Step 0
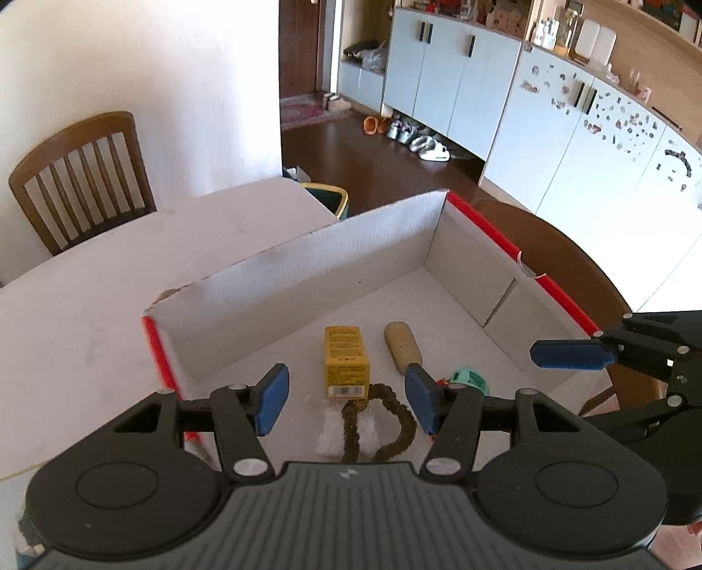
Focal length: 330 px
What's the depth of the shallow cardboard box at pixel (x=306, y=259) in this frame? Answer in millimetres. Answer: 251 mm
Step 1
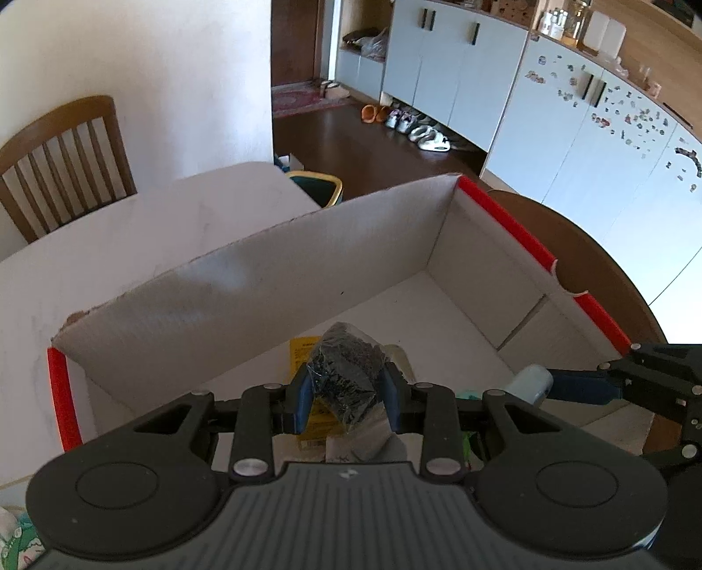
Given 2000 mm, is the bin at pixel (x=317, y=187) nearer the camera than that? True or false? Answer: true
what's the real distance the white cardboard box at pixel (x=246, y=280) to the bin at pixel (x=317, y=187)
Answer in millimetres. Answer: 1022 mm
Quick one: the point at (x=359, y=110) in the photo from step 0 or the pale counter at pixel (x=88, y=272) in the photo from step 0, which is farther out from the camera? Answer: the point at (x=359, y=110) in the photo from step 0
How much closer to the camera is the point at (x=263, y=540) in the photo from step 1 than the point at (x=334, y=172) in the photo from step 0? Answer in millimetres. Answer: 1833 mm
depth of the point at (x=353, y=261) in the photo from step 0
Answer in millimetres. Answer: 289 mm
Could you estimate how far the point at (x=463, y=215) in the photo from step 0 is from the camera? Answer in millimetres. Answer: 286 mm
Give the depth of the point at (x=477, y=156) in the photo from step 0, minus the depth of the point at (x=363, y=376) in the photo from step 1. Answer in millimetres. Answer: 1818 mm
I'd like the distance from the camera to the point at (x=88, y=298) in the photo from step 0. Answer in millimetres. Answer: 309 mm
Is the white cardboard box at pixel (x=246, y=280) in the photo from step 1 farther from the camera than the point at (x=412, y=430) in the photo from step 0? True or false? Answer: false
